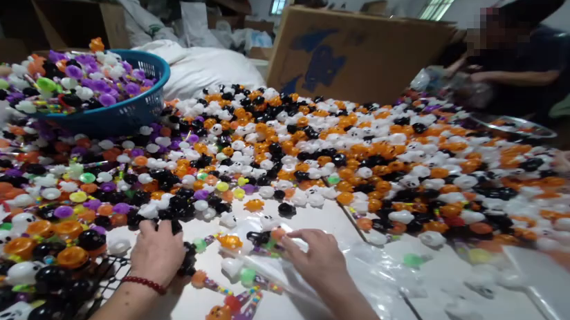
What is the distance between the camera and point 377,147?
76.2 centimetres

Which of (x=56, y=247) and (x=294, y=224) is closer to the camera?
(x=56, y=247)

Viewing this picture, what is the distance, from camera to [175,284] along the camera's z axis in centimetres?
30.2

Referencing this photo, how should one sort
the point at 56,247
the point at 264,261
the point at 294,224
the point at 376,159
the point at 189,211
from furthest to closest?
the point at 376,159, the point at 294,224, the point at 189,211, the point at 264,261, the point at 56,247

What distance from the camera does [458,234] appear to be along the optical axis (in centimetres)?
59.6

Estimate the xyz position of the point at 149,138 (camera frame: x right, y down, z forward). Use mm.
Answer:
(-376, -86, 557)

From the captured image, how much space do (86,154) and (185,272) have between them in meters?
0.41

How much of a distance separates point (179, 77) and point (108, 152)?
509 mm

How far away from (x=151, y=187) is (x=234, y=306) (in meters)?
0.37

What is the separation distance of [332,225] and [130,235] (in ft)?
1.50

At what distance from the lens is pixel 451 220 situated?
62.4 centimetres

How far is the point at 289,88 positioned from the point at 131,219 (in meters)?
1.09

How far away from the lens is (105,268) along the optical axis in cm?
29.2

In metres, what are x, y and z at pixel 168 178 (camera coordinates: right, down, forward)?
(-0.274, 0.055, 0.474)

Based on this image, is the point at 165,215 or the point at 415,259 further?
the point at 415,259

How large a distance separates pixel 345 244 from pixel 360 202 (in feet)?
0.56

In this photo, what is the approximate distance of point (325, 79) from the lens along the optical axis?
1.20 meters

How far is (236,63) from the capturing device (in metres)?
0.97

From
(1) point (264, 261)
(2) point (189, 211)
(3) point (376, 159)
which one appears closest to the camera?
(1) point (264, 261)

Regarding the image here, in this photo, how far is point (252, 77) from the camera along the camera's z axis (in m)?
0.93

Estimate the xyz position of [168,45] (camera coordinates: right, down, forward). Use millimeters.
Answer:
(-624, -826, 1169)

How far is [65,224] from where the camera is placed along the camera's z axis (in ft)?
0.81
